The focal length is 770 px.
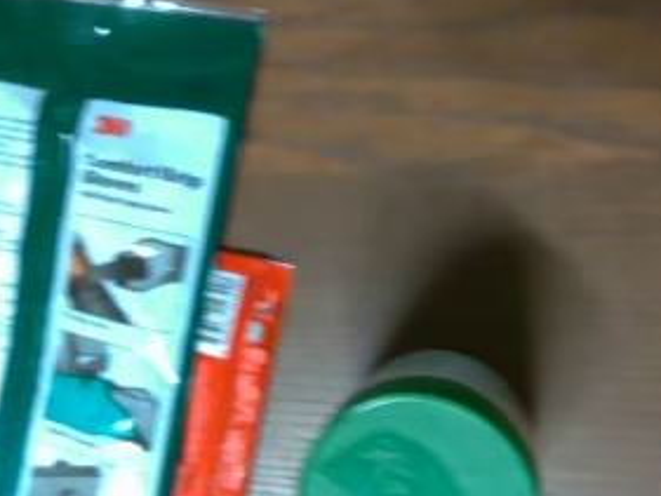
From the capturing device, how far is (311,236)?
0.297 meters

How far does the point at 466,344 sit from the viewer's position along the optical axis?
28.4 cm

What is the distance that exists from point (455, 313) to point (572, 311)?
41 millimetres

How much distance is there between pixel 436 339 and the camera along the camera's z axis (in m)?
0.287

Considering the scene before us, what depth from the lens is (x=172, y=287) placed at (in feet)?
0.969

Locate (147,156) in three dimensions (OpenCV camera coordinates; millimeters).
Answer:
(-73, -36, 296)

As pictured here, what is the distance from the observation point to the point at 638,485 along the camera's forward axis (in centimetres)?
27.2

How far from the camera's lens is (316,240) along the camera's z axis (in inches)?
11.67

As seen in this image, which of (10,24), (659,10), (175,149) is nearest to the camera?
(659,10)

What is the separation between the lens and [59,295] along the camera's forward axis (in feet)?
1.002

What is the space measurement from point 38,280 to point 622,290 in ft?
0.737

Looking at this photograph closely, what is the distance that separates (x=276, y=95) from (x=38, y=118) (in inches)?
3.94

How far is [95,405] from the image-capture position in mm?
299

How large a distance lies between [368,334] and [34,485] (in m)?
0.152

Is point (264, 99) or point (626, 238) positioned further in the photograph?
point (264, 99)

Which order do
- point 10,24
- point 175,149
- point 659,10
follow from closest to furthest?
1. point 659,10
2. point 175,149
3. point 10,24

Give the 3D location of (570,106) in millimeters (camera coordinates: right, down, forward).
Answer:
(84, -50, 276)

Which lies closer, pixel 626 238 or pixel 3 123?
pixel 626 238

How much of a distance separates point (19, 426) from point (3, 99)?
138mm

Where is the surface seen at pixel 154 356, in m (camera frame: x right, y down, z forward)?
(-0.070, 0.042, 0.296)

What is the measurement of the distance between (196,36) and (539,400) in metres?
0.190

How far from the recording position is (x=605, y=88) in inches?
10.78
